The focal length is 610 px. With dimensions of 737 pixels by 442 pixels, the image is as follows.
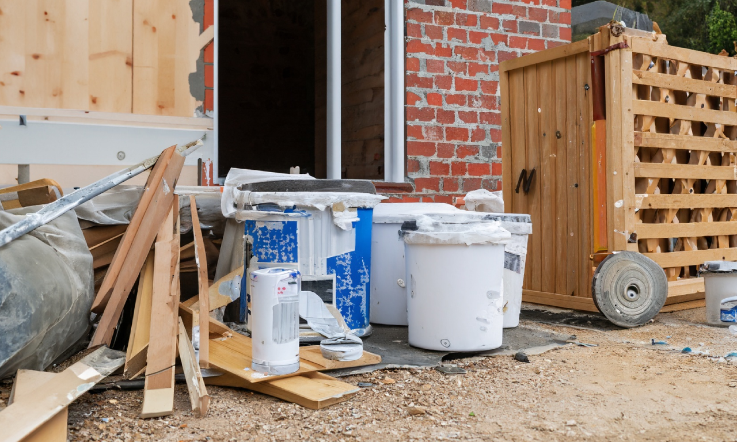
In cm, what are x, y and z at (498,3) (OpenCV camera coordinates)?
(107, -179, 505)

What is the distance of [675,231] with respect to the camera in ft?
13.1

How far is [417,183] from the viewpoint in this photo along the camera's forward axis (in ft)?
15.7

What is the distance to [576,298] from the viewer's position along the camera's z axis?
13.5 feet

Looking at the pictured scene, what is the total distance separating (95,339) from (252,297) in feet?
2.31

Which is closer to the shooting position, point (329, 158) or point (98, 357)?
point (98, 357)

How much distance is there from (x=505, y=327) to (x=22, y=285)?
97.1 inches

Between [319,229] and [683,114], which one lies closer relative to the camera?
[319,229]

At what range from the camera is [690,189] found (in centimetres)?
411

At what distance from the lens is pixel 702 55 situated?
13.8ft

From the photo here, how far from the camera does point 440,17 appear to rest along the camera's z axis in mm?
4840

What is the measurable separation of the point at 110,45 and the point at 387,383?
106 inches

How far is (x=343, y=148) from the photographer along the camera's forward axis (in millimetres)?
5508

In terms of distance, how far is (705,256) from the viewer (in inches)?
164

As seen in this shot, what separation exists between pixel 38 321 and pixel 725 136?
4.39 meters

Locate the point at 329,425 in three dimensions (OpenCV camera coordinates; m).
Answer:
(-0.13, 0.66, 1.99)

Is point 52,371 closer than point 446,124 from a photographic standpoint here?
Yes

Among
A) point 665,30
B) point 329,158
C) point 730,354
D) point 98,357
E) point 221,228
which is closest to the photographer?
point 98,357

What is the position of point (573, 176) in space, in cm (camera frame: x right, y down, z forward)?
(139, -30, 414)

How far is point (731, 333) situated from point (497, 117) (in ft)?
8.05

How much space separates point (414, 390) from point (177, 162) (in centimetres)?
170

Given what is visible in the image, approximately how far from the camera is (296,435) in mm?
1896

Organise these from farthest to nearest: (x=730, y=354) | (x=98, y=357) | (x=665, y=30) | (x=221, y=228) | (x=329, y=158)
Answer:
(x=665, y=30)
(x=329, y=158)
(x=221, y=228)
(x=730, y=354)
(x=98, y=357)
